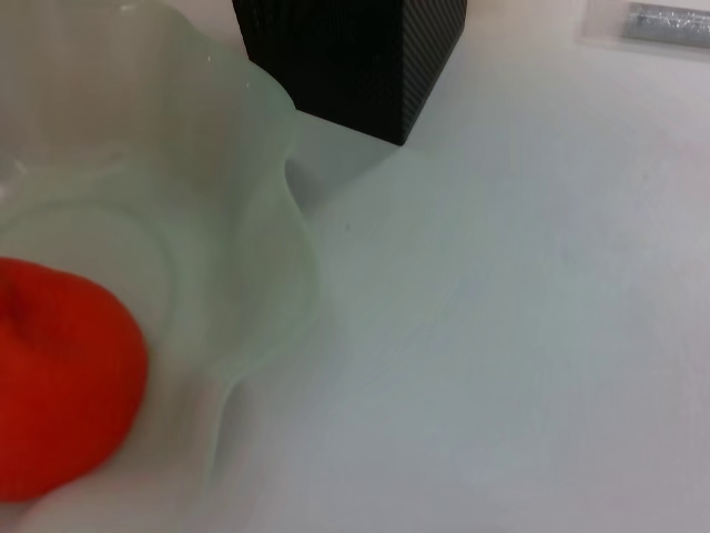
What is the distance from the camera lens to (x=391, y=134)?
0.284m

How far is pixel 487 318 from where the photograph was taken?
25.5 centimetres

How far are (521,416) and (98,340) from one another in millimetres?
146

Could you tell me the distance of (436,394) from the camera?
0.800ft

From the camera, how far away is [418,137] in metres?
0.290

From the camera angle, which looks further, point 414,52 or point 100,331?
point 414,52

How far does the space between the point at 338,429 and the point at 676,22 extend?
223 mm

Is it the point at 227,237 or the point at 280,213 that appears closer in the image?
the point at 280,213

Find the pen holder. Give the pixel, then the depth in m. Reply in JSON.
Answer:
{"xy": [355, 57], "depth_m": 0.249}

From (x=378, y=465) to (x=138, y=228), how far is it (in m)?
0.136

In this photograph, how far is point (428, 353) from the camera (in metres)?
0.250

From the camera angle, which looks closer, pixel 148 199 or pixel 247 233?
pixel 247 233

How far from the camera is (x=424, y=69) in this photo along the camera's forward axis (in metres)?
0.271

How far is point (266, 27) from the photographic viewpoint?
0.257 meters

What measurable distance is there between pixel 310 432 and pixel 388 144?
0.126 m

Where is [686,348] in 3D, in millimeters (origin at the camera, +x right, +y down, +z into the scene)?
(121, 28, 245)

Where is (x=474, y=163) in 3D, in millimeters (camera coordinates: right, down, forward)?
(53, -44, 283)

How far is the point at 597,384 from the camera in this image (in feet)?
0.792
